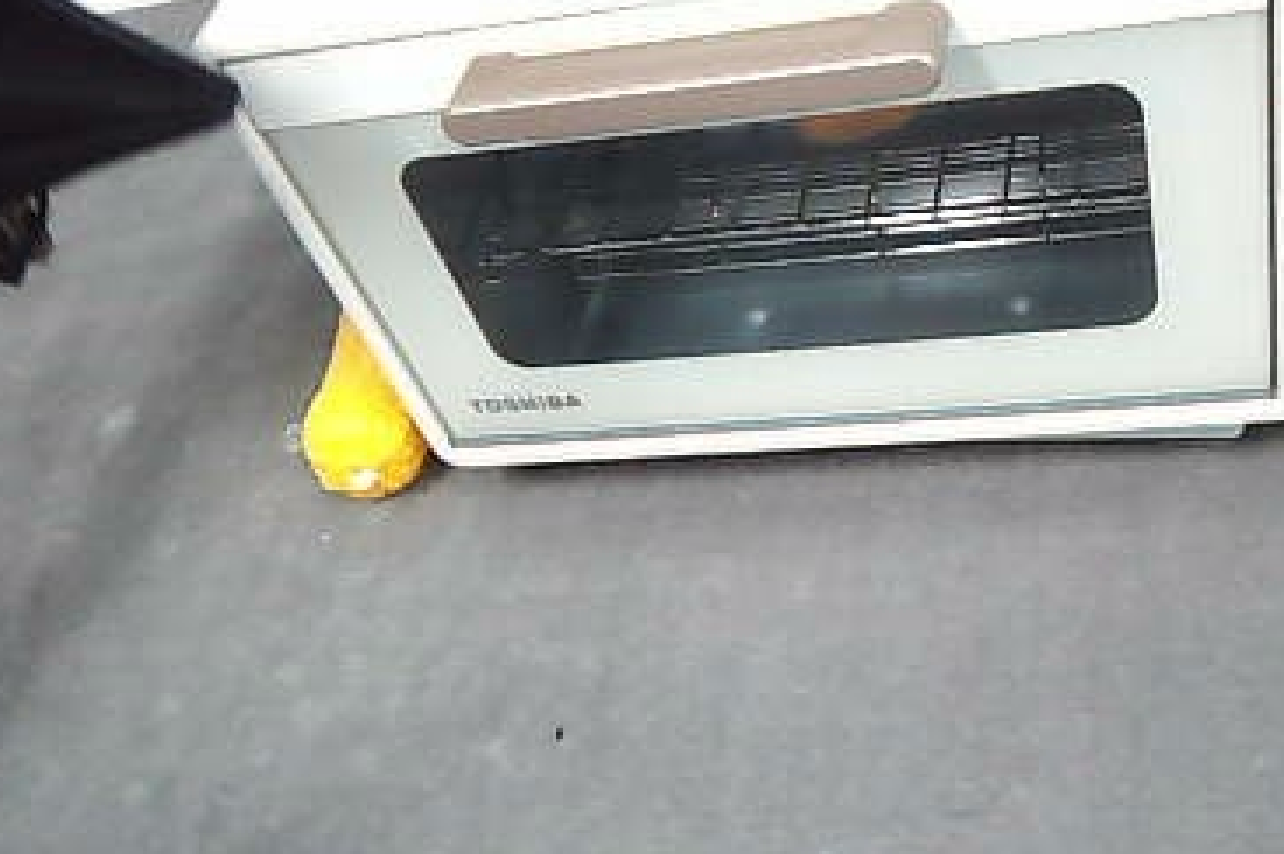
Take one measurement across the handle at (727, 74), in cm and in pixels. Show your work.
Physical span ≈ 13.1 cm
Endpoints: (447, 110), (943, 47)
Apparent span = √((943 − 447)² + (110 − 47)²) = 500 px
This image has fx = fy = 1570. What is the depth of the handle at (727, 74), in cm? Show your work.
Distance from the camera = focal length × physical span ÷ apparent span = 1570 × 13.1 ÷ 500 = 41.1 cm
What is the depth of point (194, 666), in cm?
56.9
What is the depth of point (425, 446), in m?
0.593
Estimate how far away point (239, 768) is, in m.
0.537
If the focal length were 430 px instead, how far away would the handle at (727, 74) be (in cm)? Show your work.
Distance from the camera = focal length × physical span ÷ apparent span = 430 × 13.1 ÷ 500 = 11.3 cm
